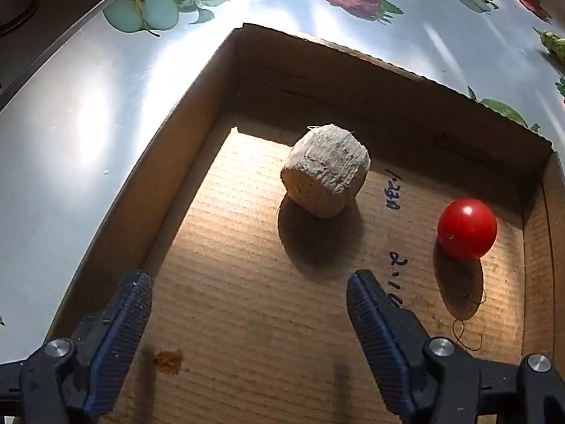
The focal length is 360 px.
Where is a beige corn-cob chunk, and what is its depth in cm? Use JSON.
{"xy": [324, 172], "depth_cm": 13.9}
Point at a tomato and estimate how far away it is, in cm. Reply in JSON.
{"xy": [466, 230], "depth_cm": 13.9}
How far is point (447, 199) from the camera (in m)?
0.17
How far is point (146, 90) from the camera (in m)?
0.19
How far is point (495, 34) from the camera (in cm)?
29.1
